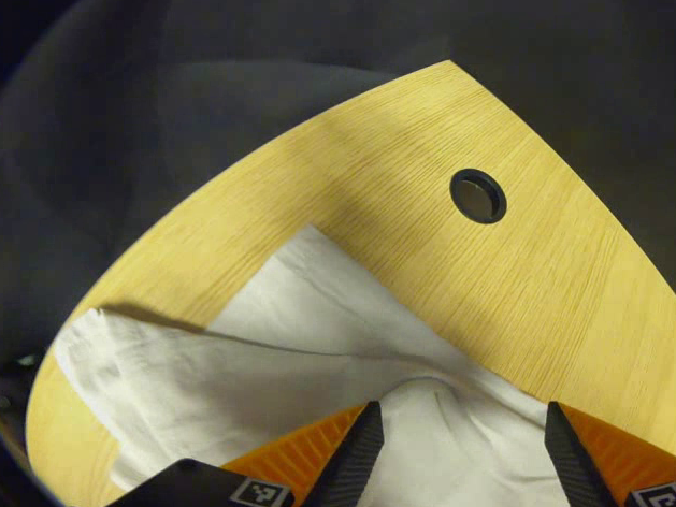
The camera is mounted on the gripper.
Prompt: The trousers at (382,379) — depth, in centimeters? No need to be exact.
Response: 22 cm

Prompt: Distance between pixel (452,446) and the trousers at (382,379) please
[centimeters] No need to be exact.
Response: 8 cm

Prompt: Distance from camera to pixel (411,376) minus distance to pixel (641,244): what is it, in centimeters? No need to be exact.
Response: -8 cm

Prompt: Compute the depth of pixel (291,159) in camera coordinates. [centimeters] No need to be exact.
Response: 27 cm

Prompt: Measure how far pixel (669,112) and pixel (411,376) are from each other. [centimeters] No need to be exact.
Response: 34 cm

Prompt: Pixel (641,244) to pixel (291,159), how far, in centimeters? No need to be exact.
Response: 41 cm

